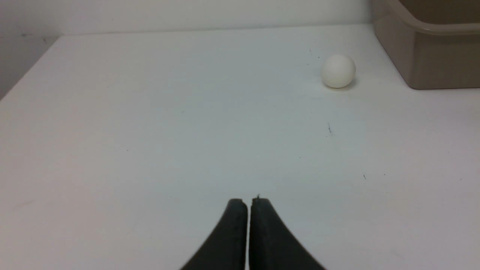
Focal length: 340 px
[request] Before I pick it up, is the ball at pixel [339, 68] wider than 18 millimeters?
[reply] Yes.
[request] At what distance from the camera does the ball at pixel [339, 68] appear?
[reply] Approximately 400 millimeters.
